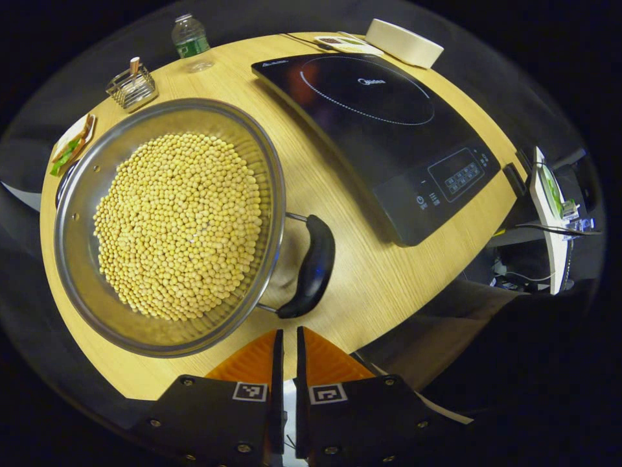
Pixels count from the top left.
In the comparison between the induction cooktop at (387, 130) and the surface at (307, 131), the closer to the camera is the induction cooktop at (387, 130).
Along the camera's viewing axis, the wooden table at (367, 279) is 220 mm out.
The surface at (408, 173) sits 190 mm from the camera.
Straight-line distance, the induction cooktop at (387, 130) to the wooden table at (367, 279): 191 mm.
Looking through the camera, the surface at (350, 216) is about 229 mm away.
